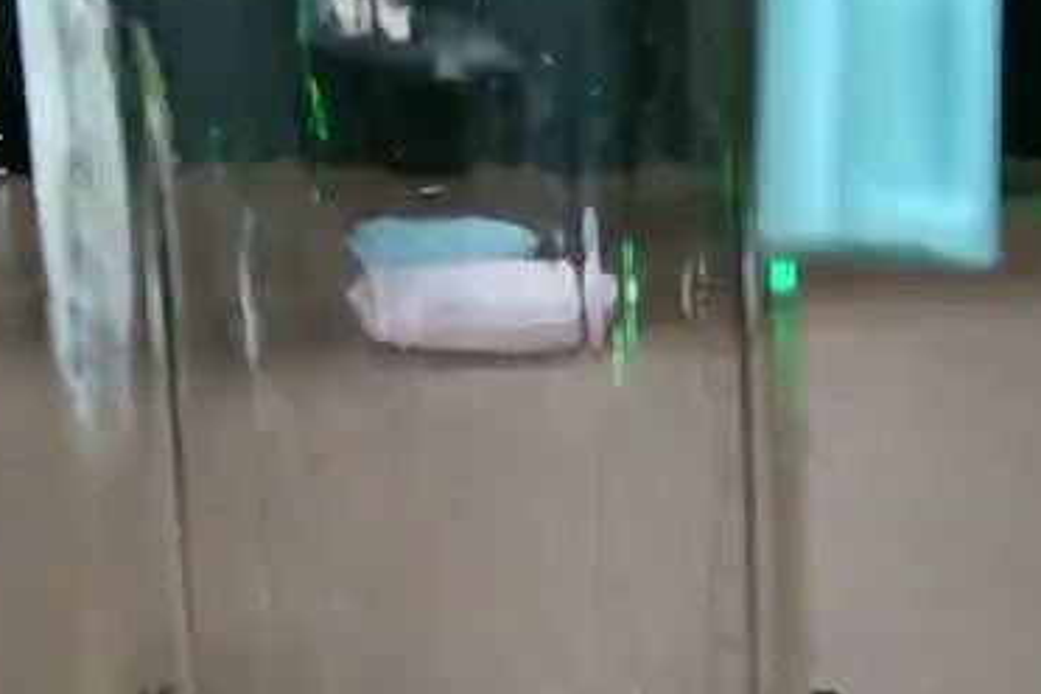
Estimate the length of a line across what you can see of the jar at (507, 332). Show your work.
Actual size ~ 7.6 cm
Edge pixels: (59, 371), (792, 308)
Apparent size = sqrt((792 - 59)**2 + (371 - 308)**2) = 736 px
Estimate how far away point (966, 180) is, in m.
0.086
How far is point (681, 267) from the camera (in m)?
0.104
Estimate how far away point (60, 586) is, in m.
0.278
